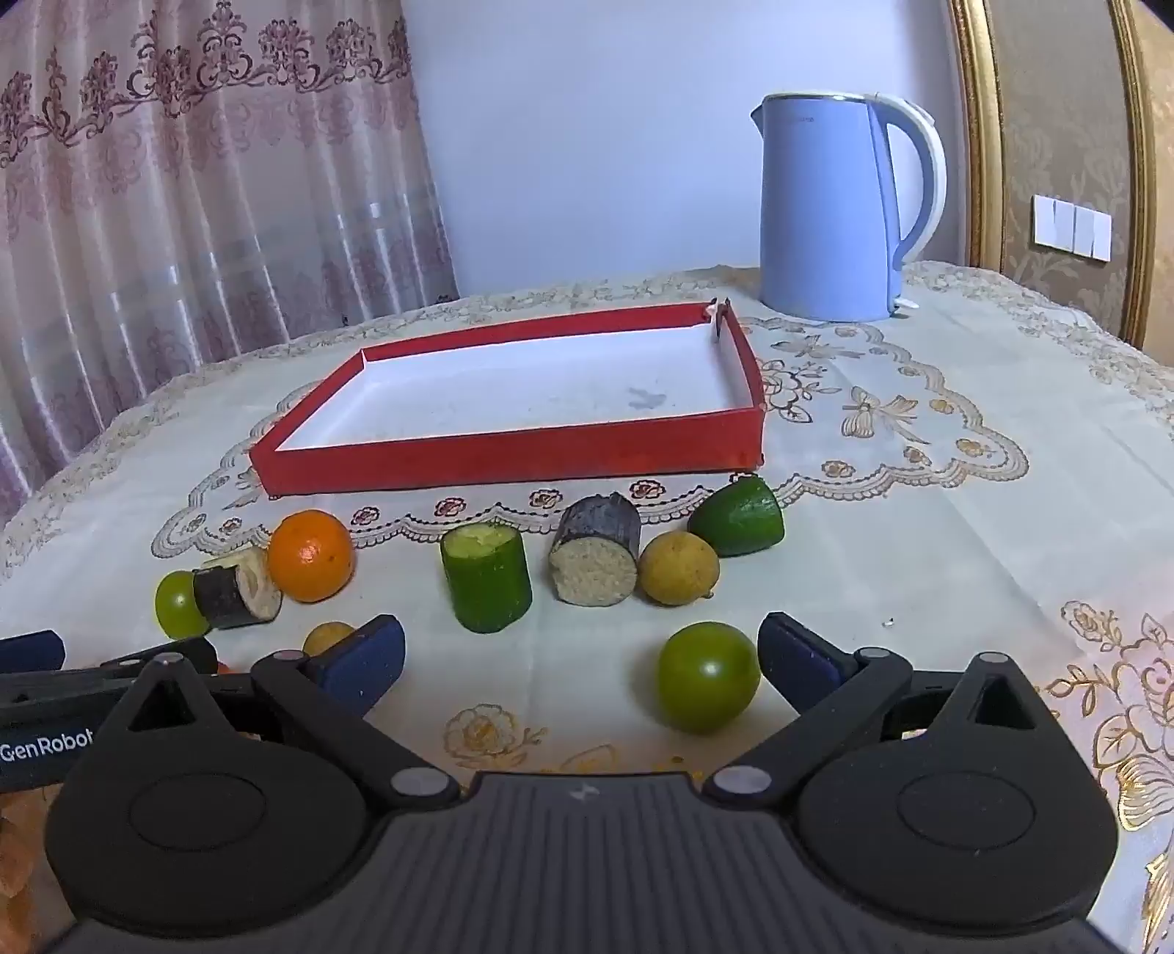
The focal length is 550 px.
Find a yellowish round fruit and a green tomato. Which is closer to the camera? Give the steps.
Yellowish round fruit: pixel (679, 564), depth ≈ 19.6 cm
Green tomato: pixel (706, 671), depth ≈ 14.7 cm
Comparison: 14.7 < 19.6
Closer to the camera: green tomato
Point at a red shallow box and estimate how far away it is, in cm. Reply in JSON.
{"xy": [629, 392], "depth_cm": 36.5}
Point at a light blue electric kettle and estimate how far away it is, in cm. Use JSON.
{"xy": [833, 246], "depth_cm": 43.2}
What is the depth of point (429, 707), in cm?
17.7
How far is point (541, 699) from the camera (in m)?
0.18
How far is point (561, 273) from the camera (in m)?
1.22
